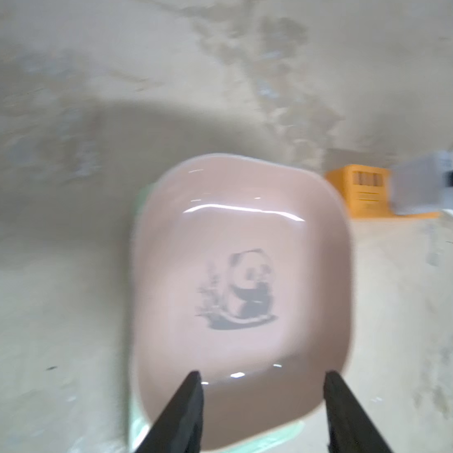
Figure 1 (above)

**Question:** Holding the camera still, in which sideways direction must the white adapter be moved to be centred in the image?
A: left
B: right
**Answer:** A

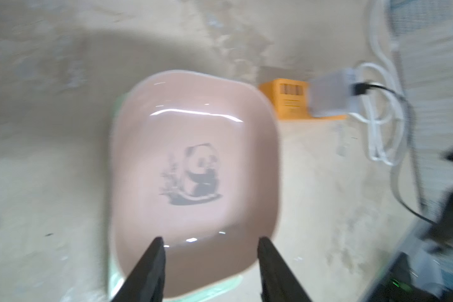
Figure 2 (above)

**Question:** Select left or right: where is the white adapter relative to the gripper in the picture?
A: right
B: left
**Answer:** A

